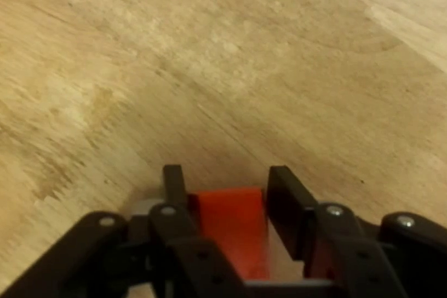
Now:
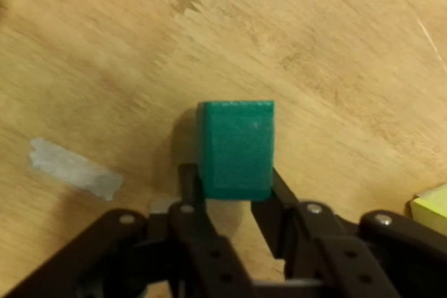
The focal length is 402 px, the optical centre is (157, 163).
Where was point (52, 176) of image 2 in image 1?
out of view
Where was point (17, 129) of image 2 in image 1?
out of view
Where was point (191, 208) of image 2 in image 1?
on the gripper
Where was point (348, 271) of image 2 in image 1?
on the gripper
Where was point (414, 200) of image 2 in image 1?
out of view
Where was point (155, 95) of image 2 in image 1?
[4, 273]
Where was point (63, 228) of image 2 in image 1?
out of view
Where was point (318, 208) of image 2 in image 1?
on the gripper
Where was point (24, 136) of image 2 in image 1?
out of view
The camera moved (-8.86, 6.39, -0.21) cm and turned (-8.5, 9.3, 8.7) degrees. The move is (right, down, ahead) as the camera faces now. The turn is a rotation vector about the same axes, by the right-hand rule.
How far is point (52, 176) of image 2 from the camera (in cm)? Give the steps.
Match in image 1: out of view, so can't triangulate
Estimated depth ≈ 16.9 cm
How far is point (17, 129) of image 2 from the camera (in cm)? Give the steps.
Match in image 1: out of view, so can't triangulate
Estimated depth ≈ 16.5 cm
